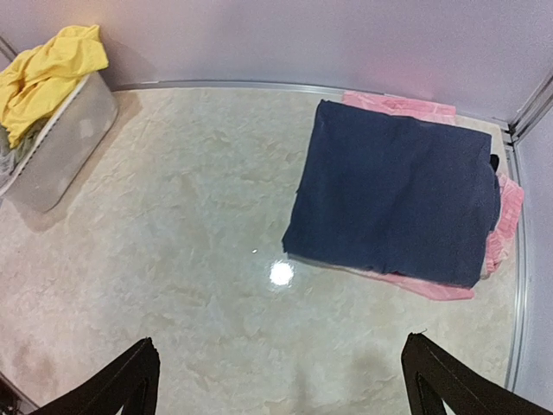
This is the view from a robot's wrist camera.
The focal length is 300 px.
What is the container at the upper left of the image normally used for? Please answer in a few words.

Holding laundry or other items

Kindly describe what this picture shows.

The picture shows a folded dark blue cloth resting on pink material on a pale, marbled surface, with a white container holding yellow fabric at the upper left and two black gripper fingers at the lower edge.

Depth-wise, point (80, 130) or point (291, 334): which comes first?

point (291, 334)

Point (321, 90) is how far from the camera?

about 50.6 centimetres

How much further from the lens than point (415, 295) is the white plastic tub at (65, 143)?

about 7.1 centimetres

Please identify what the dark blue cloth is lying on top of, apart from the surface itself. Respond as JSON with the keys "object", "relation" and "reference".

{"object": "dark blue cloth", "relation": "on", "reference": "pink material"}

Of point (284, 169) and point (352, 320), which one is farther from the camera?

point (284, 169)

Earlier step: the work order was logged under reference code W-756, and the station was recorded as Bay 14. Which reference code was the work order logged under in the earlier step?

The work order was logged under reference code W-756.

